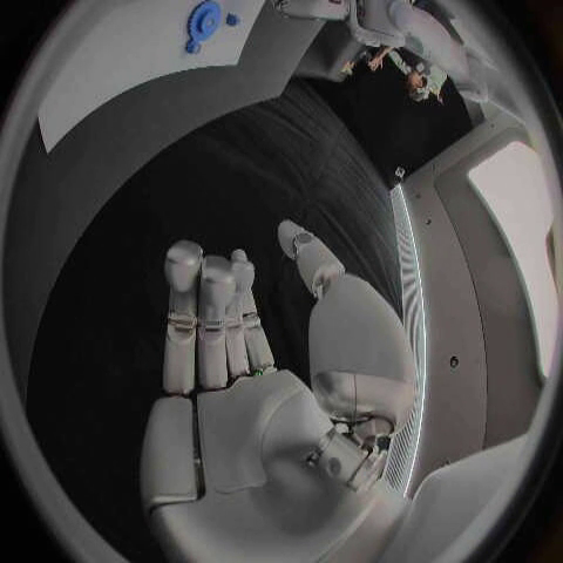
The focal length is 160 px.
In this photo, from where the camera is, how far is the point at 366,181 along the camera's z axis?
1661 mm

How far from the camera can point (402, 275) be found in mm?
1451

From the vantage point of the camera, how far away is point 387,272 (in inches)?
48.64

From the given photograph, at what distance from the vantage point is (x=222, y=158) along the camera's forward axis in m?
0.665

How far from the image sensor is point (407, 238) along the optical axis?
5.598 feet

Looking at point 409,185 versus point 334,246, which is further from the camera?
point 409,185

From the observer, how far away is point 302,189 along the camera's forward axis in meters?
0.903

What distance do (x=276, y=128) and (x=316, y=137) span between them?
0.519m

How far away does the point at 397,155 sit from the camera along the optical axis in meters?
2.111

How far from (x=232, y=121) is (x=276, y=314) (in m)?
0.977

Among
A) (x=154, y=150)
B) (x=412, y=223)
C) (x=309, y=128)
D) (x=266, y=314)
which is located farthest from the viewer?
(x=412, y=223)

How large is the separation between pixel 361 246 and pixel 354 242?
90mm

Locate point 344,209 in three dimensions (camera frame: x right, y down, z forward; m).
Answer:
(0.516, -0.441, 1.107)

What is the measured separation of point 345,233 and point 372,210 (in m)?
0.781

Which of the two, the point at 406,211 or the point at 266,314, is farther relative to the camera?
the point at 406,211

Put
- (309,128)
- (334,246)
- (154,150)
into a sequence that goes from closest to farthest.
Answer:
(154,150), (334,246), (309,128)

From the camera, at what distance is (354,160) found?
1673 mm

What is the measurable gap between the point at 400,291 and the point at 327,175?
1.149m

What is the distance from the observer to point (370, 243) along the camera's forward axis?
119.0cm

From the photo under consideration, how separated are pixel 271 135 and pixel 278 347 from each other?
1.077 metres

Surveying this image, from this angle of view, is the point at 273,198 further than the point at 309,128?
No

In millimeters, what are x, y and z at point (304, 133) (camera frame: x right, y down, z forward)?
(248, -1077, 1188)

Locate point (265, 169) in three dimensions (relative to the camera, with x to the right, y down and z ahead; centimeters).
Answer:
(-6.3, -49.6, 79.6)
